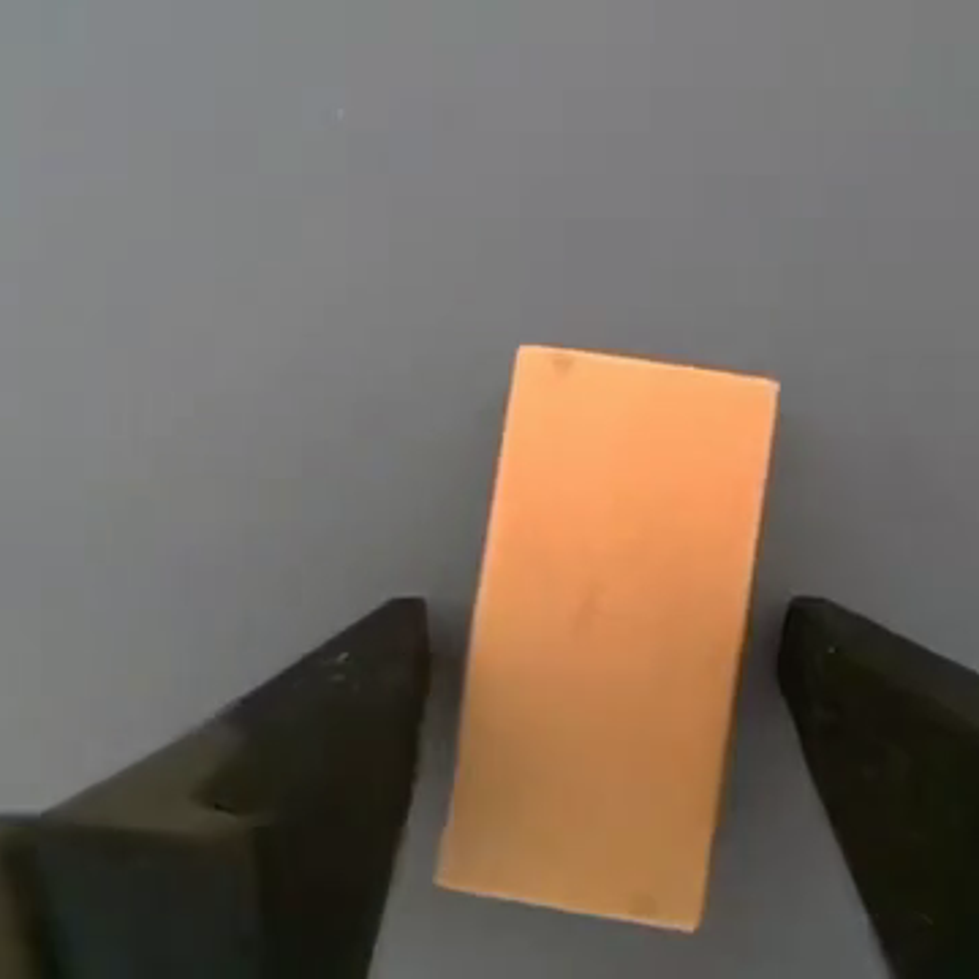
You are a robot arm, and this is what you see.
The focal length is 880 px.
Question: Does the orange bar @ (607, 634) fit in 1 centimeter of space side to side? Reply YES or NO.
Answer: NO

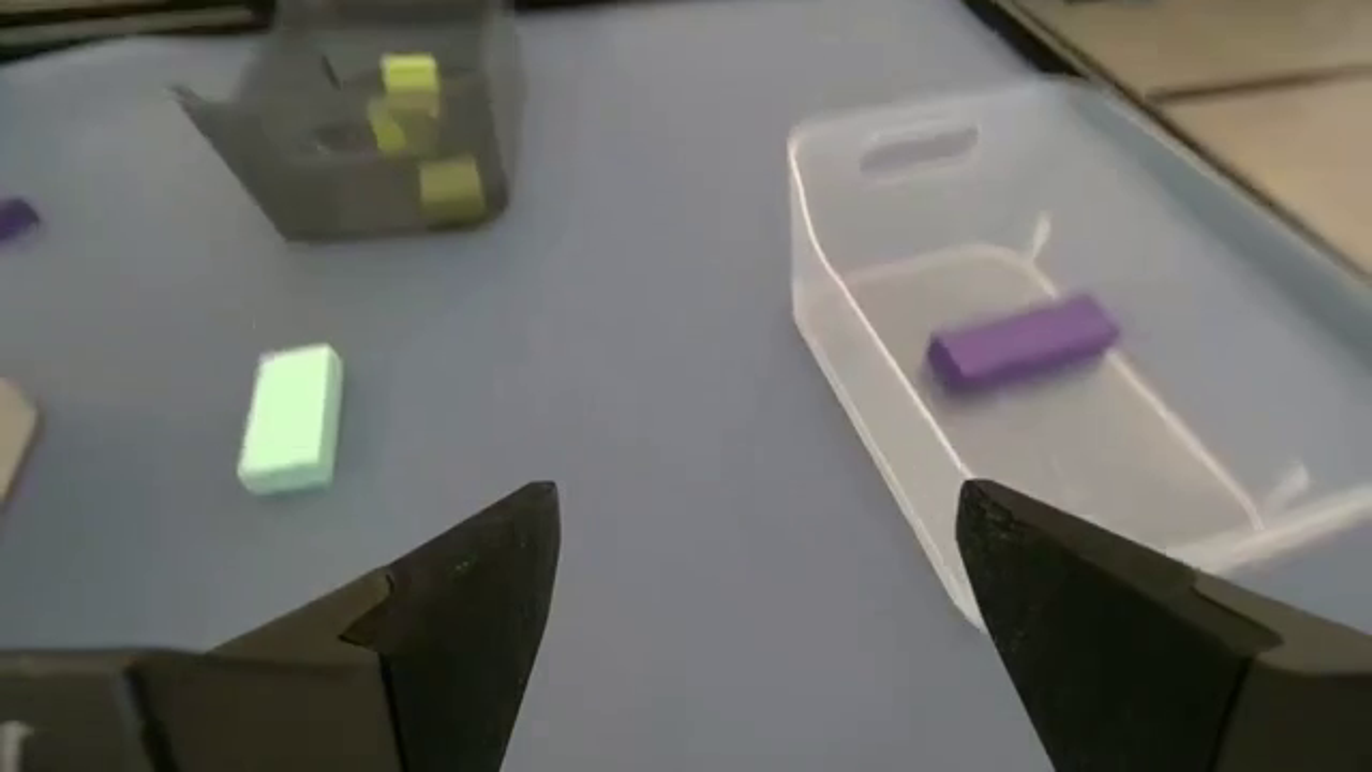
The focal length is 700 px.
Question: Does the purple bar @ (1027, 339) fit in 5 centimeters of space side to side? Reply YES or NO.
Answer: YES

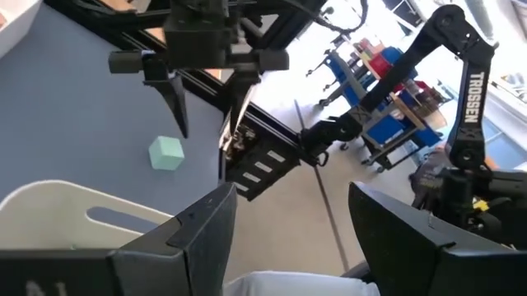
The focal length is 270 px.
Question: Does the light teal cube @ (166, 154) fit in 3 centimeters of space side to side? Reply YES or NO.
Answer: NO

